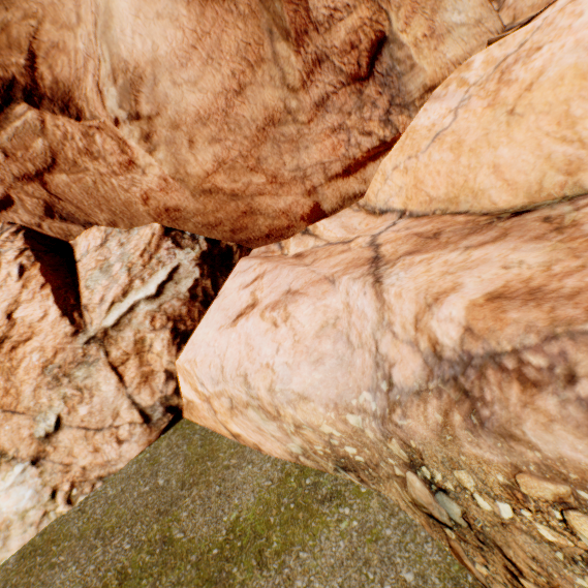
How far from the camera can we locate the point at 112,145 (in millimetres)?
6072

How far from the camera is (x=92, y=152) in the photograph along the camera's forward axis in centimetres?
615

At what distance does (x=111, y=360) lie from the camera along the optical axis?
21.4 ft

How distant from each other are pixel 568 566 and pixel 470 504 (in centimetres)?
71

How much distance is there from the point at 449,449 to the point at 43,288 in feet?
24.9

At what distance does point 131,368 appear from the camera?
6595 mm

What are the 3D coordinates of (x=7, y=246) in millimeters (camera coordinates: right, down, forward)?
(-5966, -996, 6919)

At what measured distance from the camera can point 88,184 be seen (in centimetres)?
656

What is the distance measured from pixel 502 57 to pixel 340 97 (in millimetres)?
2616

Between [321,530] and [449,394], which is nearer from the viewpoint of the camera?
[449,394]

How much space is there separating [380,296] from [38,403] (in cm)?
672

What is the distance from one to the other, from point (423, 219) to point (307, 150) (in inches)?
103

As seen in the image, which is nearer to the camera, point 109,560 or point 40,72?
point 109,560

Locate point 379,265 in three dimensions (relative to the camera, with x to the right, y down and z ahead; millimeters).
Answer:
(1274, -433, 4898)

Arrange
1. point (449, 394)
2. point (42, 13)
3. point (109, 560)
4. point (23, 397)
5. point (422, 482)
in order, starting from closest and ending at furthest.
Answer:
point (449, 394) → point (422, 482) → point (109, 560) → point (42, 13) → point (23, 397)

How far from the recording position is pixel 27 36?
548cm

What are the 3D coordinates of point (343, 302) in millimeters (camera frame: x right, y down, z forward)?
(758, 122, 5040)

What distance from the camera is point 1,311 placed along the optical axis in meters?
6.48

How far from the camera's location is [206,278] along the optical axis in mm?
7465

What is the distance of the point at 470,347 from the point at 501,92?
4561 millimetres

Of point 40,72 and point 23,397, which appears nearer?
point 40,72

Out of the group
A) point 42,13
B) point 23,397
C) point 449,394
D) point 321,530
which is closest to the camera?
point 449,394

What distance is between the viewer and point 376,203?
7.13m
